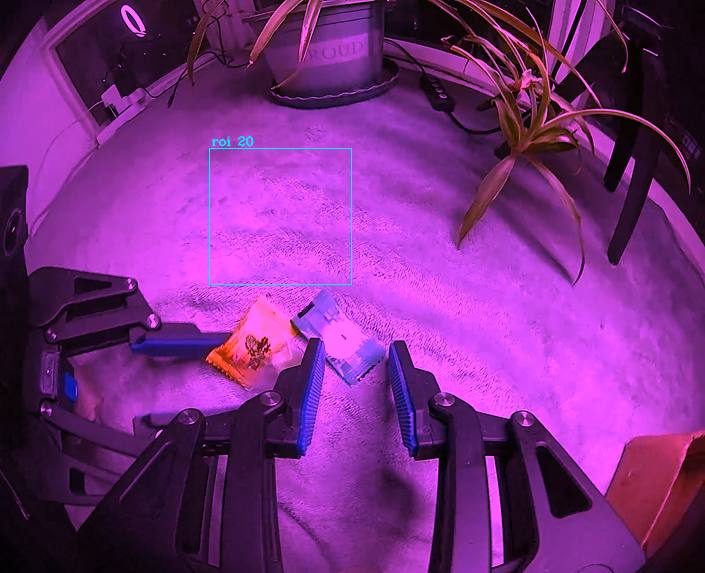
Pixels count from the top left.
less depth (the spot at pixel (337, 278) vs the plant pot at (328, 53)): The spot at pixel (337, 278)
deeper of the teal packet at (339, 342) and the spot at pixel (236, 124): The spot at pixel (236, 124)
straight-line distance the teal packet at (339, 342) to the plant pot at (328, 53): 235 mm
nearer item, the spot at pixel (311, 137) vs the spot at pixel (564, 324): The spot at pixel (564, 324)
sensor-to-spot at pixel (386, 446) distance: 110 mm
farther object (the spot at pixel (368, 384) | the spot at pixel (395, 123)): The spot at pixel (395, 123)
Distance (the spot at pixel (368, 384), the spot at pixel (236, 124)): 285 mm
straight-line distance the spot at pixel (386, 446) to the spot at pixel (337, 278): 89 mm
